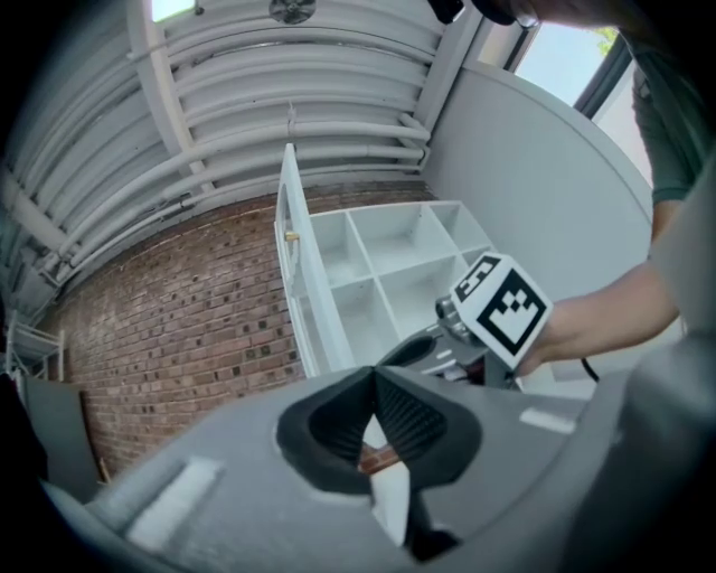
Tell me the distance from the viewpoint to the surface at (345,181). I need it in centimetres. 121.8cm, roughly.
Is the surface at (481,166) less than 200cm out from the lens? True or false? true
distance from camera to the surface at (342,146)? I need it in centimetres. Close to 91.5cm.
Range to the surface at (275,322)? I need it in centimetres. I'd estimate 74.3cm.
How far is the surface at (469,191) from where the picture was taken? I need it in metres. Somewhere near 1.051m.
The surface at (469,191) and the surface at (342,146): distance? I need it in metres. Approximately 0.952m.
